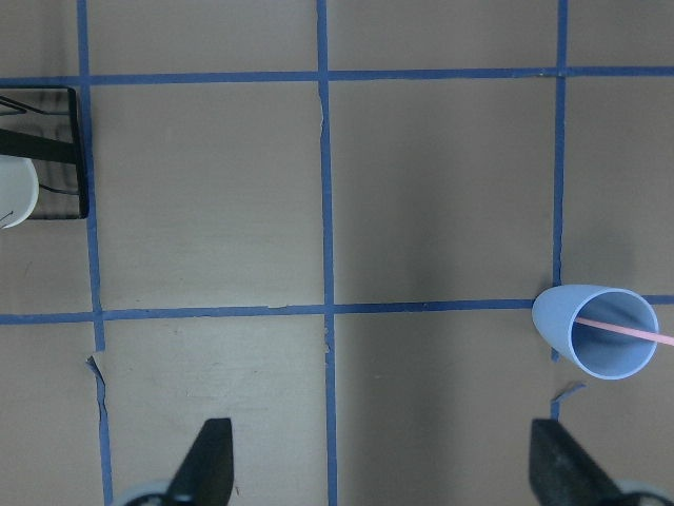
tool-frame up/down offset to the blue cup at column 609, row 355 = down by 6.7 cm
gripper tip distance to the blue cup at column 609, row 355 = 37.8 cm
